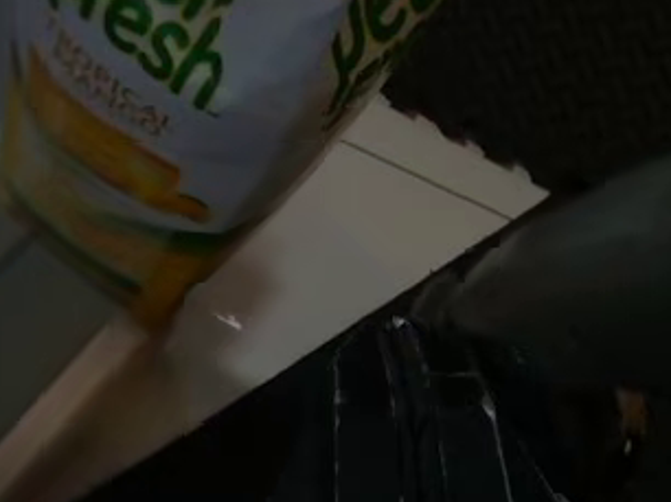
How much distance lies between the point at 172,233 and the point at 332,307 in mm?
579

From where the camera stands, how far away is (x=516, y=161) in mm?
879

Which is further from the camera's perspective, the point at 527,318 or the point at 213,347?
the point at 213,347

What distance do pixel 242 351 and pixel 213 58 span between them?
0.60 meters

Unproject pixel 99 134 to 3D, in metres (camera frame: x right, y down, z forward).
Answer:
(-0.048, -0.024, 0.178)

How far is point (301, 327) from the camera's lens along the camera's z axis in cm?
75.9

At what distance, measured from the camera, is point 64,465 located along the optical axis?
0.67 m

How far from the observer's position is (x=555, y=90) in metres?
0.84

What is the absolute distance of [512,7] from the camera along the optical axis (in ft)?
2.75

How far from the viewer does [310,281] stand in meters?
0.79

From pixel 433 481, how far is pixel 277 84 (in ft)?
0.29

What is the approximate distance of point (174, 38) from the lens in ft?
0.50

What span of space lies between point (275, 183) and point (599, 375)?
0.19 meters

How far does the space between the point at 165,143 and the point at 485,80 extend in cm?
73.7

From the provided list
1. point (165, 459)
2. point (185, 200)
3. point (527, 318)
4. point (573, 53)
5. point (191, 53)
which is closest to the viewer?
point (191, 53)

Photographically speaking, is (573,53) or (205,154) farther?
(573,53)

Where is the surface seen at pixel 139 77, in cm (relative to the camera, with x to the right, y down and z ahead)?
(-3.6, -3.2, 16.0)

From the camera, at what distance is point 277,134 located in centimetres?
16.1

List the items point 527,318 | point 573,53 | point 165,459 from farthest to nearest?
1. point 573,53
2. point 165,459
3. point 527,318

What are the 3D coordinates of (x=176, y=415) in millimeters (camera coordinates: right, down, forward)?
(-128, 132, 701)

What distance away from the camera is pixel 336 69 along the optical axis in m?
0.15

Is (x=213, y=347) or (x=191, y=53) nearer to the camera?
(x=191, y=53)

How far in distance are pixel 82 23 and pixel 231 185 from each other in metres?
0.04
